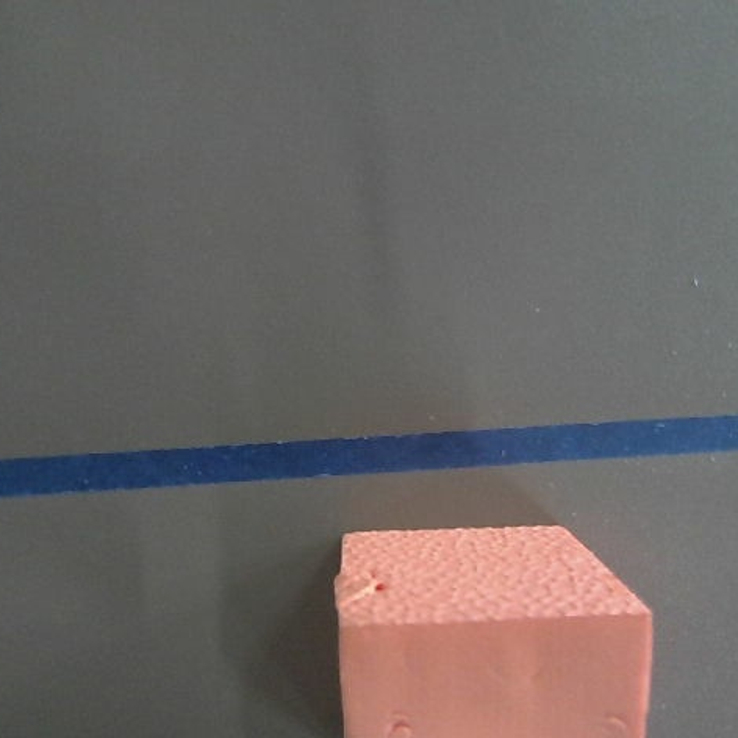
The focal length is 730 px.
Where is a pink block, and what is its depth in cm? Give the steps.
Location: (490, 640)
Edges: (340, 638), (651, 638)
Apparent span = 651 - 340 = 311 px
Real span ~ 5.8 cm
Depth = focal length * real span / apparent span = 730 * 5.8 / 311 = 13.6 cm
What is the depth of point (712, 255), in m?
0.194
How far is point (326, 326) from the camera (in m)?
0.188
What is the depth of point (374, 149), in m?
0.187
